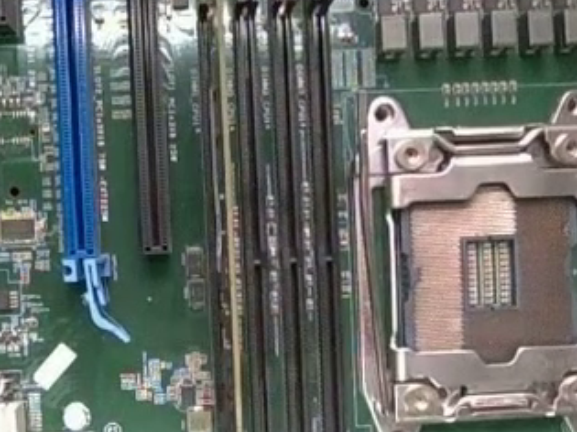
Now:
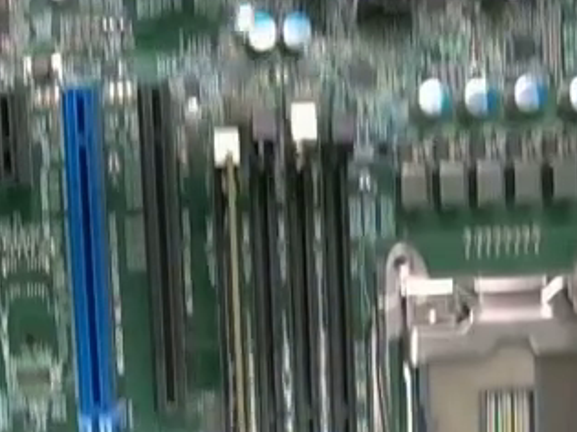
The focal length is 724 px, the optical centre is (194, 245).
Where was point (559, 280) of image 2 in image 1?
[536, 128]
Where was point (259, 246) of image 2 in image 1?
[242, 88]
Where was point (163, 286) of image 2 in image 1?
[148, 133]
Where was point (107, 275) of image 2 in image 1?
[92, 121]
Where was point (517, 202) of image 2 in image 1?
[494, 49]
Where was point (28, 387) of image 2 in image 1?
[12, 239]
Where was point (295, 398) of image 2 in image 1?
[279, 243]
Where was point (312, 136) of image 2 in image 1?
out of view
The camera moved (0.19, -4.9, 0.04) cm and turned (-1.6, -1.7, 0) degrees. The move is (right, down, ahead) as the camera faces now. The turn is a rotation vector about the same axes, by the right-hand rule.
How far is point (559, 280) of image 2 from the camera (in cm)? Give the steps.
Match in image 1: (536, 128)
Lens distortion: small
Without the rotation = (536, 128) rotated by (1.6, 1.7, 0) degrees = (564, 105)
Shift in y = 105 − 280 = -175 px
Pixels from centre = 105 − 245 = -140 px
Depth = (focal length × move down − pixels from centre × move ahead) / shift = (724 × (-4.9) − (-140) × 0.04) / (-175) = (-3547.6 − (-5.6)) / (-175) = -3542 / (-175) = 20.2 cm
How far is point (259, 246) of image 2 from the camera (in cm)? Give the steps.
Match in image 1: (242, 88)
Lens distortion: small
Without the rotation = (242, 88) rotated by (1.6, 1.7, 0) degrees = (264, 66)
Shift in y = 66 − 246 = -180 px
Pixels from centre = 66 − 245 = -179 px
Depth = (focal length × move down − pixels from centre × move ahead) / shift = (724 × (-4.9) − (-179) × 0.04) / (-180) = (-3547.6 − (-7.16)) / (-180) = -3540.44 / (-180) = 19.7 cm
